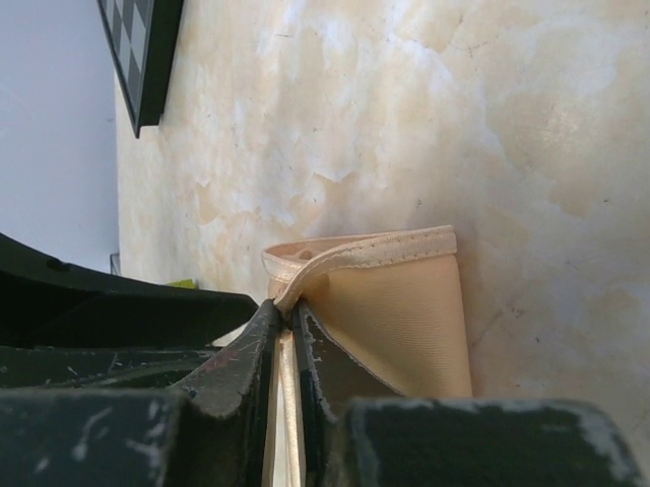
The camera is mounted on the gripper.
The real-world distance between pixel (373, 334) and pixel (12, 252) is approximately thirteen centimetres.
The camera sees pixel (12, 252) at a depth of fifteen centimetres.
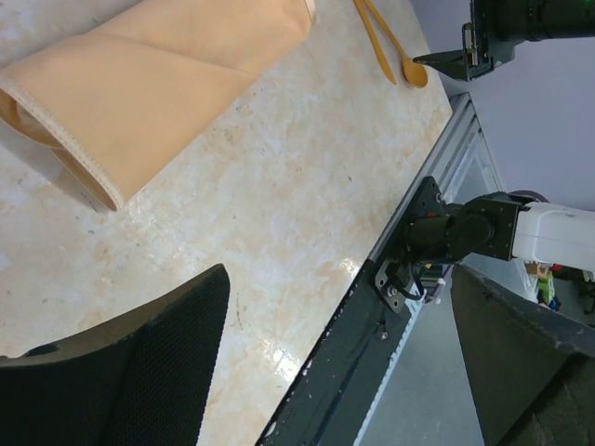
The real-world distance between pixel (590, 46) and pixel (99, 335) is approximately sixty-eight centimetres.
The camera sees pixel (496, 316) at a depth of ten centimetres.
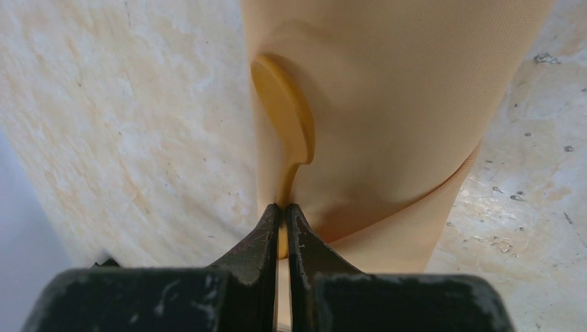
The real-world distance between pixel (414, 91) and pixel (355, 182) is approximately five centimetres.
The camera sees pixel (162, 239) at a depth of thirty-one centimetres.
